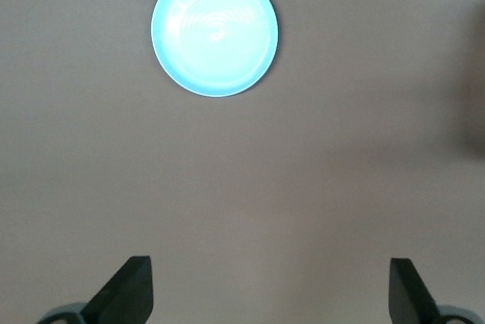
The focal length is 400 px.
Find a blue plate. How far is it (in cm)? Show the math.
Pixel: (214, 29)
Opposite edges: (151, 31), (277, 31)
Apparent span = 277 - 151 = 126 px
True span: about 18.4 cm
Depth = focal length * true span / apparent span = 400 * 18.4 / 126 = 58.4 cm
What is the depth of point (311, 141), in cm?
63.8
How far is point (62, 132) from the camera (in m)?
0.635
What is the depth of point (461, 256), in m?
0.679
